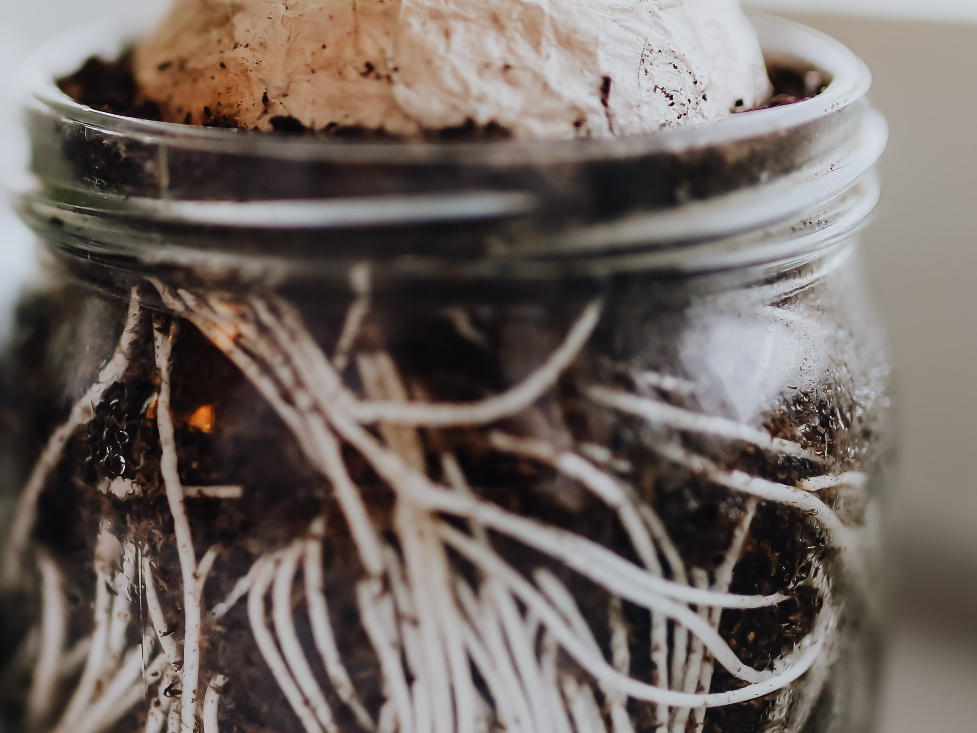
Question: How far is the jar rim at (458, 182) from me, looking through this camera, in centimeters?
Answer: 22.2 centimeters

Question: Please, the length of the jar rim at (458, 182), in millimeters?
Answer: 74 millimeters

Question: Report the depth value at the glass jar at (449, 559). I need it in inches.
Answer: 8.9 inches

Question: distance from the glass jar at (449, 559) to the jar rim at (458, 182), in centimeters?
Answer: 3.3 centimeters

